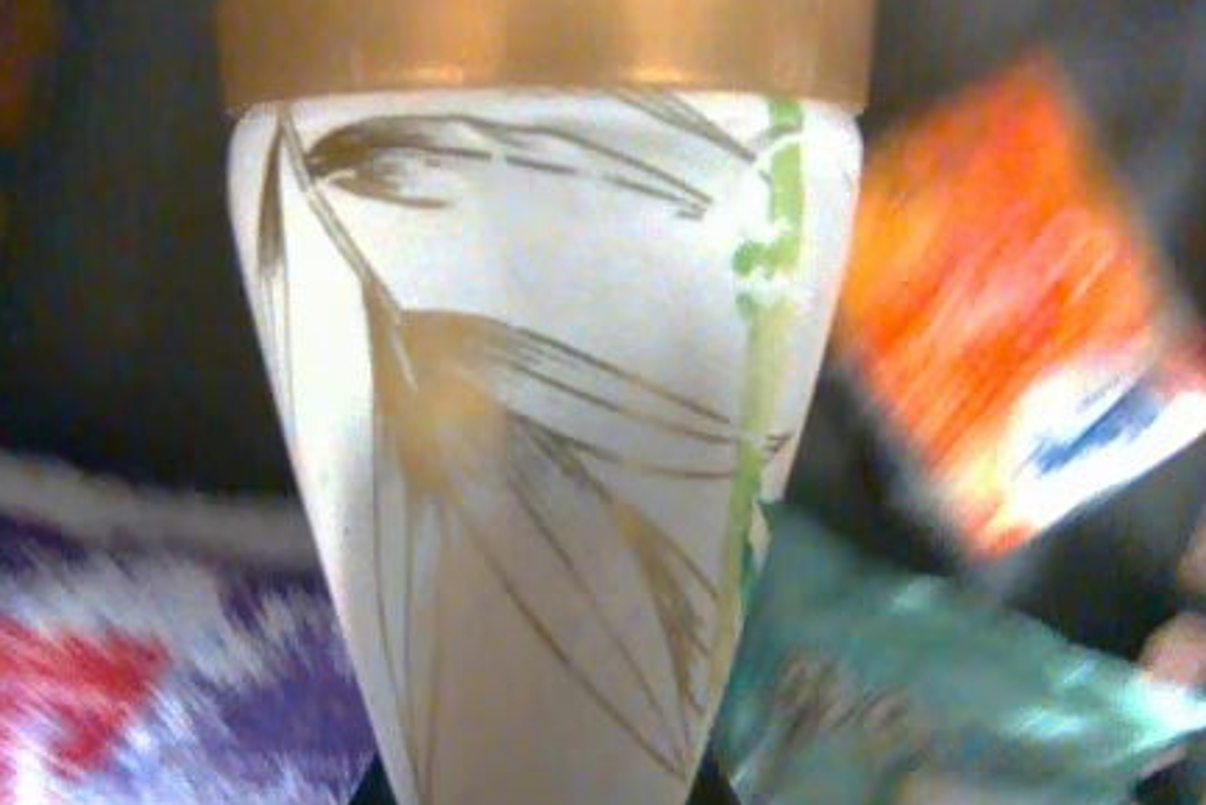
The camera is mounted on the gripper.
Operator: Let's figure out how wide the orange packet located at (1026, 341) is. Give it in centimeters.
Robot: 5.2
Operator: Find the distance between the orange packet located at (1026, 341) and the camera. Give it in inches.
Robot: 6.1
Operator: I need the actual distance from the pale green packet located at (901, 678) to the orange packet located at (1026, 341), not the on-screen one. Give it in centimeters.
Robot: 6.4
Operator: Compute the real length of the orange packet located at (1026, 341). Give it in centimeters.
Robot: 7.4
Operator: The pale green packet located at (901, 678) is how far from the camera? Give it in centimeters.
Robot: 16.2
